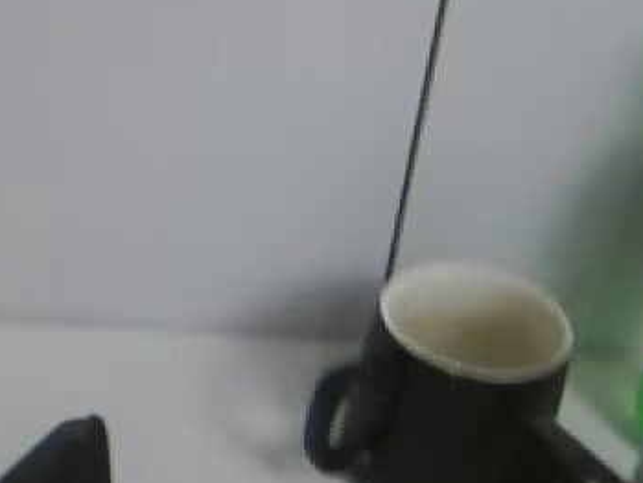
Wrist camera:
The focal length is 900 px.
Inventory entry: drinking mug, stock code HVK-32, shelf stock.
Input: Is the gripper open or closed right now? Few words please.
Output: Open, jaws spread apart
Input: Checking: how far is the surface at <581, 242> from my camera right now?
Output: 18.5 inches.
Input: Pick the farther one: the surface at <8, 419> or the black mug at <452, 393>.
Output: The surface at <8, 419>.
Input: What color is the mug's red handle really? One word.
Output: Black
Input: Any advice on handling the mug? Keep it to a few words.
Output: Keep it upright, grip gently
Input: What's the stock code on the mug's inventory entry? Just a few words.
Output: HVK-32
